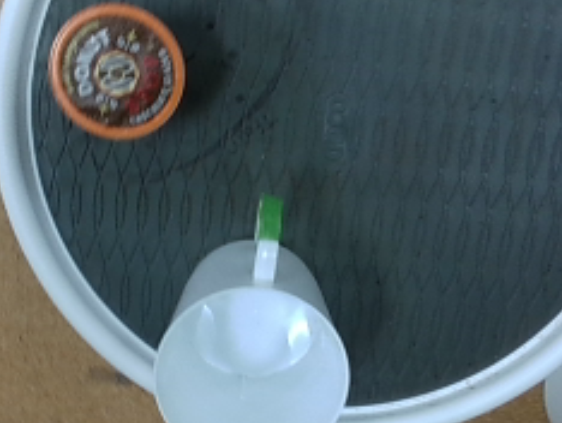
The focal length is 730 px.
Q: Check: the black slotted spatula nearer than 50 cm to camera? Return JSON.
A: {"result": null}
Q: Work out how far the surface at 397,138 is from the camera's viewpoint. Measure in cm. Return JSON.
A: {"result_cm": 33.1}
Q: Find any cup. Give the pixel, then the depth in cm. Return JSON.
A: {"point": [250, 383], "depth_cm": 33.6}
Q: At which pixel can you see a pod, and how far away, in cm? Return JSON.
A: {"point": [116, 70], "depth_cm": 27.6}
